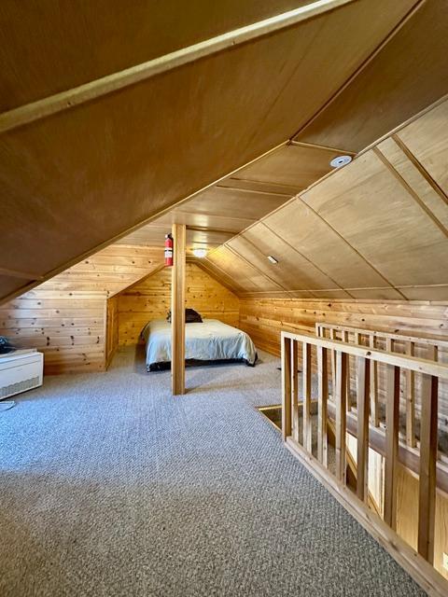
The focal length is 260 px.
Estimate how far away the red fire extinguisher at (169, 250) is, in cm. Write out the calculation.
Opposite edges: (168, 233), (168, 266)
Actual span ≈ 38.1 cm
Span in the image = 266 − 233 = 33 px
Depth = focal length × actual span ÷ span in the image = 260 × 38.1 ÷ 33 = 300.2 cm
